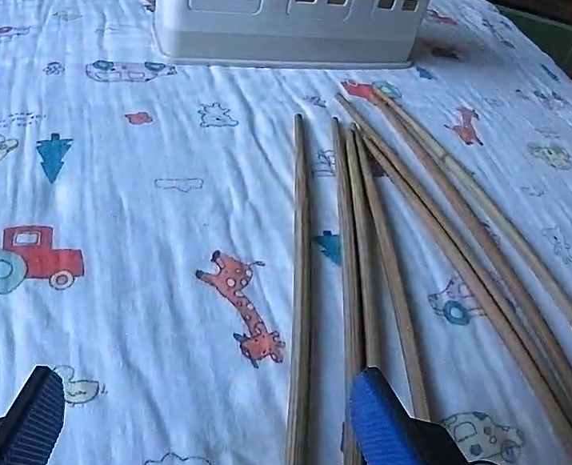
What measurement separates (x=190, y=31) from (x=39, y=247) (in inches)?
6.62

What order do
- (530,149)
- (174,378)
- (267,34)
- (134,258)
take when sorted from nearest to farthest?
(174,378) → (134,258) → (267,34) → (530,149)

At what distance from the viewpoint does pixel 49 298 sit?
6.68 inches

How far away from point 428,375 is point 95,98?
22.0 cm

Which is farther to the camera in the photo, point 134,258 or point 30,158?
point 30,158

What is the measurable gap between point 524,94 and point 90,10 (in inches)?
14.40

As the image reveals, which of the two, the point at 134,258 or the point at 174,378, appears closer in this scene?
the point at 174,378

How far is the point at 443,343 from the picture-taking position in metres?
0.198

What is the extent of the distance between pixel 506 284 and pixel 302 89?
167 mm

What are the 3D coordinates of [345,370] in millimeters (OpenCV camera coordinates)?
(23, 51, 179)

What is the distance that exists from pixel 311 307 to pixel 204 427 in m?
0.065

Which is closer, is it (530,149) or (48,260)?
(48,260)

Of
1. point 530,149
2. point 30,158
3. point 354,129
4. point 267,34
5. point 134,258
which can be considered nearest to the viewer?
point 134,258

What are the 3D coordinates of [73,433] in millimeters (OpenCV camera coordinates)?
(-68, 66, 141)

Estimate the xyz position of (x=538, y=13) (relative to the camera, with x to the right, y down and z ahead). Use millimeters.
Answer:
(521, -433, 829)

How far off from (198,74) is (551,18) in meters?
0.902

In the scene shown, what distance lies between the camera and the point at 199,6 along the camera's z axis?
0.269 metres

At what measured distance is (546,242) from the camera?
0.854 ft

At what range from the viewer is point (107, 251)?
189mm

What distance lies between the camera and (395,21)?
1.049ft

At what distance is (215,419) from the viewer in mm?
157

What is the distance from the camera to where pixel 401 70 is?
35.3cm

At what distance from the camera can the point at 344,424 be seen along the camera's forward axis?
0.542ft
